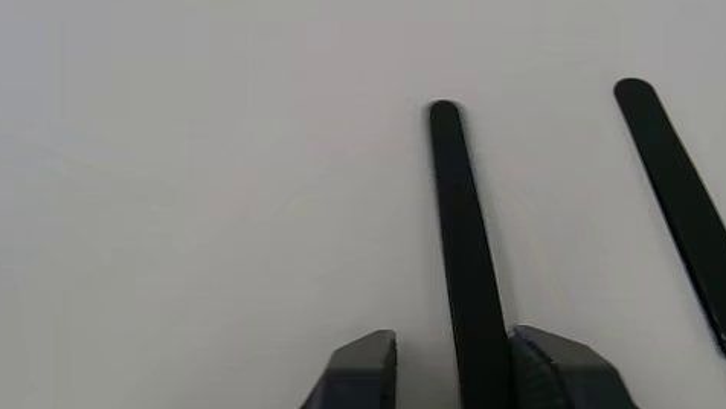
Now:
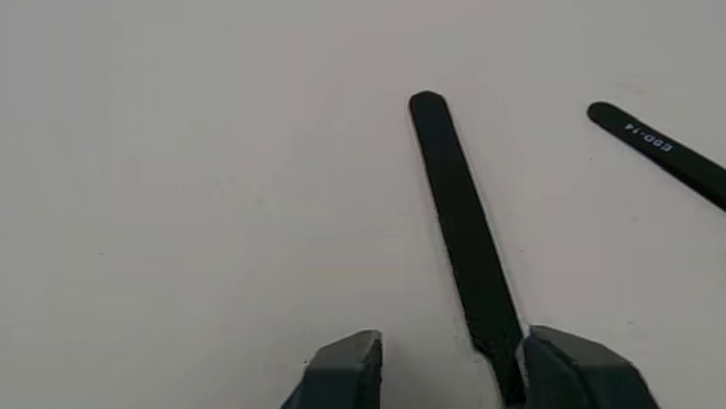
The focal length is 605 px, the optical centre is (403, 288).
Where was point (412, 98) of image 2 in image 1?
[614, 84]
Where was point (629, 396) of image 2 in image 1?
on the gripper
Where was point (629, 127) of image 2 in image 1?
out of view
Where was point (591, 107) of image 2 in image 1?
out of view
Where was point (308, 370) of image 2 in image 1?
on the gripper
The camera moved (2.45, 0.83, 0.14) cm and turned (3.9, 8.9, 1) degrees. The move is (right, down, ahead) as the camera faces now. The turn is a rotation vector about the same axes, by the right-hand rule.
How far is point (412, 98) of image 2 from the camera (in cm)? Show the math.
Match in image 1: (614, 84)
Lens distortion: small
With the camera's turn undone = (614, 84) rotated by (-3.9, -8.9, -1) degrees = (507, 133)
Disparity in x = 507 - 412 = 95 px
Pixels from centre = 507 - 403 = 104 px
Depth = (focal length · move right - pixels from centre · move ahead) / disparity = (605 · 2.45 - 104 · 0.14) / 95 = (1482.25 - 14.56) / 95 = 1467.69 / 95 = 15.4 cm
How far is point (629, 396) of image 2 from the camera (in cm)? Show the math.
Match in image 1: it moves with the camera, so can't triangulate
Estimated depth ≈ 7.0 cm
